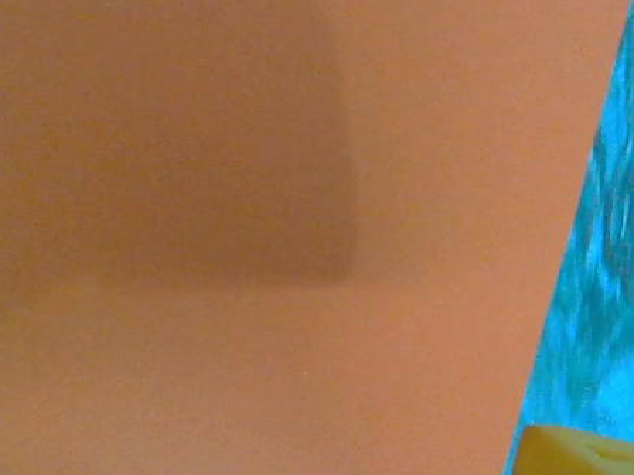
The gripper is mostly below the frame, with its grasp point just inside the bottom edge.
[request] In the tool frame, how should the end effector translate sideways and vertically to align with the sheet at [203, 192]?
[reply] 8 millimeters to the left, 38 millimeters up.
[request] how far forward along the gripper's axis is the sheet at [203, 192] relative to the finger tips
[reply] 27 millimeters.
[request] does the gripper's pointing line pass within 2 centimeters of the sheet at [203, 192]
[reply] No.
